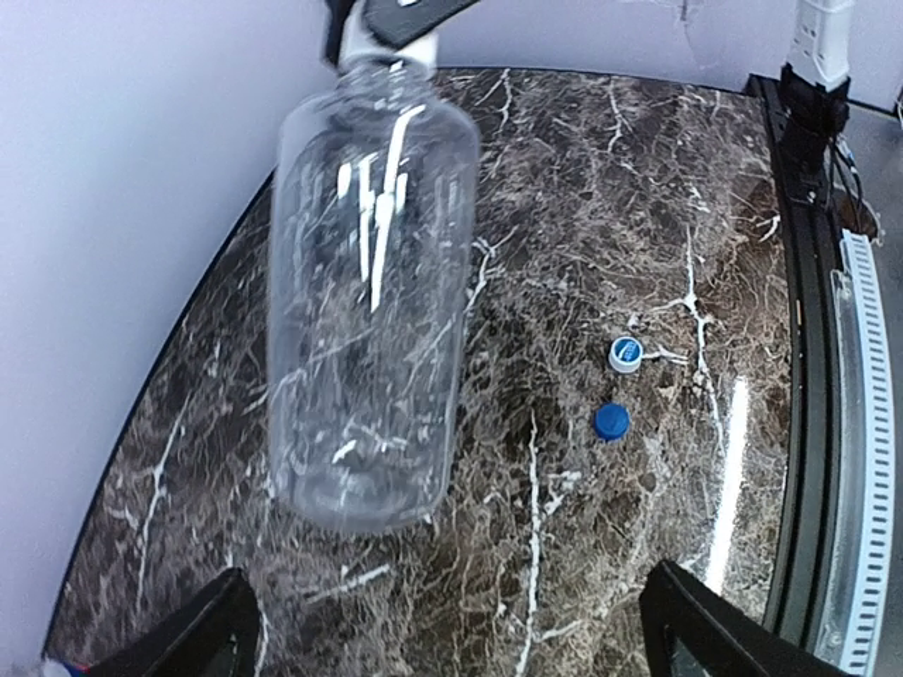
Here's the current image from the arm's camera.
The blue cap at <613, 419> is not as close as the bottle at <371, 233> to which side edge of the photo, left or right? left
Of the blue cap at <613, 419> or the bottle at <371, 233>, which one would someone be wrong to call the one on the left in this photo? the blue cap
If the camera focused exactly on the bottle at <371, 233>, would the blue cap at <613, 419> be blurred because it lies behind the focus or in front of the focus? behind the focus
